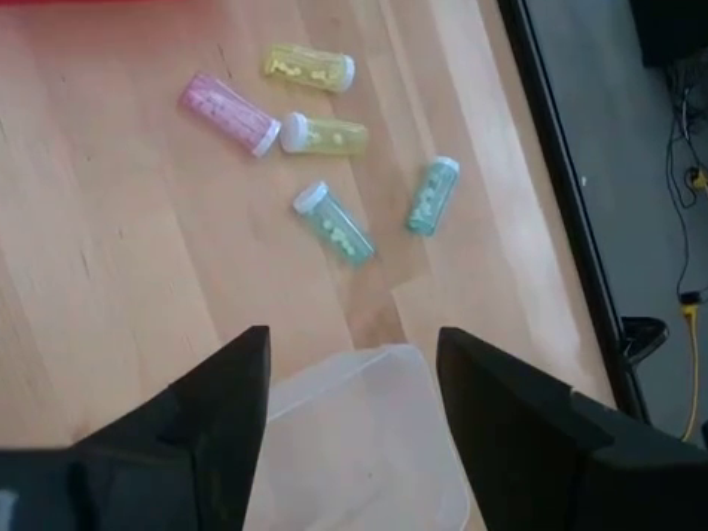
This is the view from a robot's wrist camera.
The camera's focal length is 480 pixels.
> Depth reading at the pink vial? Measure in centimeters. Use a full sentence.
Judging by eye, the pink vial is 29.7 cm from the camera.
> Judging by the image, how wide do you think the pink vial is? Measure in centimeters. Use a full sentence.
The true width of the pink vial is 2.5 cm.
> Give an estimate of the overall length of the pink vial. Measure in centimeters. Use a full sentence.
Physically, the pink vial is about 6.2 cm in length.
> How much jaw opening does the bottle located at (x=332, y=223) require? Measure in centimeters. Use a full sentence.
A gripper closing on the bottle located at (x=332, y=223) needs an opening of about 2.5 cm.
> How far back from the lens is the white cap located at (x=311, y=195)? Measure in centimeters. Use a full sentence.
The camera's distance to the white cap located at (x=311, y=195) comes out to 32.0 cm.
> How far is the white cap located at (x=311, y=195) from the pink vial located at (x=208, y=98)? Measure in centimeters. Use a full sentence.
The estimated distance from the pink vial located at (x=208, y=98) to the white cap located at (x=311, y=195) is 8.9 cm.
